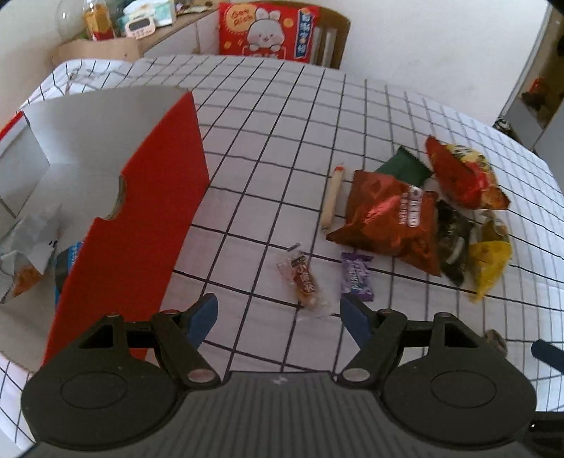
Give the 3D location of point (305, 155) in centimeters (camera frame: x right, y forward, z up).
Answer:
(2.9, 28.1, 8.7)

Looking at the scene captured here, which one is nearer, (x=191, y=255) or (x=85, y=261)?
(x=85, y=261)

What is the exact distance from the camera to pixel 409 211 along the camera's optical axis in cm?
19.5

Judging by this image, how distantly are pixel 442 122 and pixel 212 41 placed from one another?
30.98 inches

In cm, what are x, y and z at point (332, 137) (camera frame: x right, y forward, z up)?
(6.4, 30.0, 11.7)

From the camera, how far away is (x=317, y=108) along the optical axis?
13.07 inches

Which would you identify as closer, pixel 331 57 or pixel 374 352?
pixel 374 352

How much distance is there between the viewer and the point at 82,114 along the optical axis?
0.197 m

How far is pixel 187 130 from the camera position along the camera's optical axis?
179mm

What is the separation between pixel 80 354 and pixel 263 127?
301 millimetres

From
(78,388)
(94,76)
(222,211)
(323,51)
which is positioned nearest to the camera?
(78,388)

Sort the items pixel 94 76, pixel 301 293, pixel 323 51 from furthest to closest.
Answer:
1. pixel 323 51
2. pixel 94 76
3. pixel 301 293

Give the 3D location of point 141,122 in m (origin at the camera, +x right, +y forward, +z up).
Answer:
(-0.124, 0.199, 0.101)

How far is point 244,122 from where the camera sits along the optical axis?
0.308 m

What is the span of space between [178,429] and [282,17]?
0.998 m

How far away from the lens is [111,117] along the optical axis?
198 millimetres

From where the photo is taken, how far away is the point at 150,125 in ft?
0.659

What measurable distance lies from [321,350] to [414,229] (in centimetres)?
11.9

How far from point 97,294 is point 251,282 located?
12.0 centimetres

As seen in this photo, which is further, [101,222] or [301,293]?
[301,293]

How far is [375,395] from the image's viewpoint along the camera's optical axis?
0.050 meters

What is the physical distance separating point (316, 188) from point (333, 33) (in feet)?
2.721

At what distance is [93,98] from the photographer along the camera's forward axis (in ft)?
0.597
